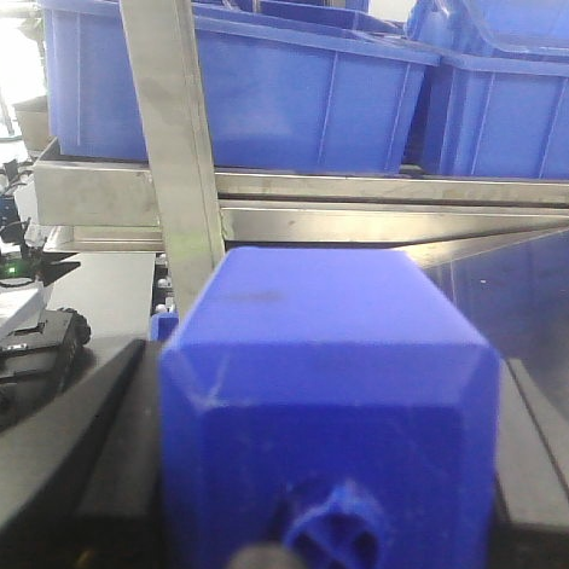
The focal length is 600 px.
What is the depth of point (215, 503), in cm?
7.0
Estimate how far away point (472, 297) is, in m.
0.579
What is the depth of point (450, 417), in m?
0.066
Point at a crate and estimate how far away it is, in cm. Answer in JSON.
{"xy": [507, 117], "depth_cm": 73.1}
